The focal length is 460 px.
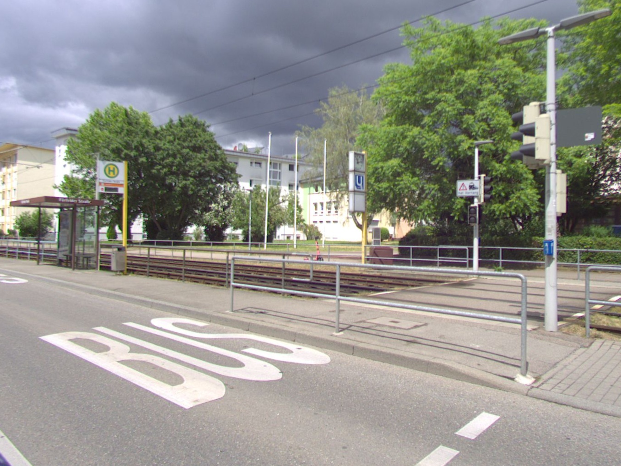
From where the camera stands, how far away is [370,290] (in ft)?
38.1

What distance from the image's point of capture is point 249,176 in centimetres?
6638

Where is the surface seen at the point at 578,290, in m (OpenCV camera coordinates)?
(6.61, 1.38, 10.87)

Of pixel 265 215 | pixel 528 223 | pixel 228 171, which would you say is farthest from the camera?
pixel 228 171

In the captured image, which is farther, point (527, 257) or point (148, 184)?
point (148, 184)

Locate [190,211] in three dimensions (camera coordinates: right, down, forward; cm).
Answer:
(-1109, -193, 4327)

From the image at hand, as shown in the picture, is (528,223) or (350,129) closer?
(528,223)

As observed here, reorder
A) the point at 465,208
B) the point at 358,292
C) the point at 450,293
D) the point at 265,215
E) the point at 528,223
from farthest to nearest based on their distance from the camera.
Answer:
the point at 265,215 > the point at 528,223 > the point at 465,208 > the point at 358,292 > the point at 450,293

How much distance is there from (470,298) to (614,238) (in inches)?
363

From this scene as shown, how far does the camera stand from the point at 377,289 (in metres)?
11.4

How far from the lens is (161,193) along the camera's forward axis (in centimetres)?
3806

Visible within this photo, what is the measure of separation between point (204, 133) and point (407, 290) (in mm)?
36556

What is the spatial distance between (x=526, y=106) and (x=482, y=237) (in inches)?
520

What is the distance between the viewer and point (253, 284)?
1426cm

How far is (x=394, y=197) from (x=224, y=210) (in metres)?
25.0

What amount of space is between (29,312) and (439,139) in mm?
13953

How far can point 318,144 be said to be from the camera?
1709 inches

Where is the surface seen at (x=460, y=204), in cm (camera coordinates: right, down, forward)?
(571, -106, 1701)

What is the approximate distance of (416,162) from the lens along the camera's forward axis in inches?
868

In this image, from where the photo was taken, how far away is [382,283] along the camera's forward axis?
519 inches

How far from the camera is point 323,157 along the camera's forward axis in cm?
4338

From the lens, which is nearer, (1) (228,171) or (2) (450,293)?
(2) (450,293)

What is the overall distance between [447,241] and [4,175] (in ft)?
271
